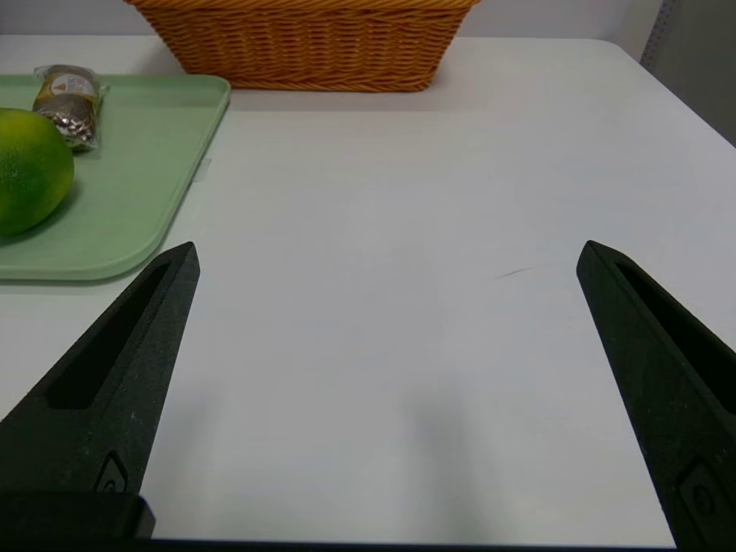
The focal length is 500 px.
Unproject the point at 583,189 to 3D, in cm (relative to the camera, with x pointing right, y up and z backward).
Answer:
(14.4, 5.8, -33.9)

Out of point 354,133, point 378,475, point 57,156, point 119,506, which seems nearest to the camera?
point 119,506

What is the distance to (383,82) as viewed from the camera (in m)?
0.445

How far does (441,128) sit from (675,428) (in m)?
0.348

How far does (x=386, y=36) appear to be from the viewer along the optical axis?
404mm

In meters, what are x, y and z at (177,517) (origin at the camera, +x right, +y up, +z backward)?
(-0.067, -0.085, -0.170)

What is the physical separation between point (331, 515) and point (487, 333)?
0.112 meters

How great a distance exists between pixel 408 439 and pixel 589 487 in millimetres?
67

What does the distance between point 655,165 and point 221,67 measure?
36.1 cm

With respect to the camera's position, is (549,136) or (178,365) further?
(549,136)

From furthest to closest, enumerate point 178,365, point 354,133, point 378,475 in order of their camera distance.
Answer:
1. point 354,133
2. point 178,365
3. point 378,475

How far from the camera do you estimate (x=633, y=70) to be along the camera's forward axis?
50.9cm

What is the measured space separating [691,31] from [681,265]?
0.477 metres

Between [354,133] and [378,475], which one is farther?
[354,133]

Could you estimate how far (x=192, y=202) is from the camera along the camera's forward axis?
1.029 ft

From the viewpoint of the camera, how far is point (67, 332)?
0.230 meters

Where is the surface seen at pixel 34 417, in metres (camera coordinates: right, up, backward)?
(-0.047, -0.020, -0.067)

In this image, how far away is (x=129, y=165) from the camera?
1.120 ft

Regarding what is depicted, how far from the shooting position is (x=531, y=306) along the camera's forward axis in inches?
10.02

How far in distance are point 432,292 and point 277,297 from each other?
80 millimetres

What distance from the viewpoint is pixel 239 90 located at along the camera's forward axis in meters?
0.446

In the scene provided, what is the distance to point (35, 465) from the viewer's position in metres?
0.061

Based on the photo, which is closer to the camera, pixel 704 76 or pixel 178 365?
pixel 178 365
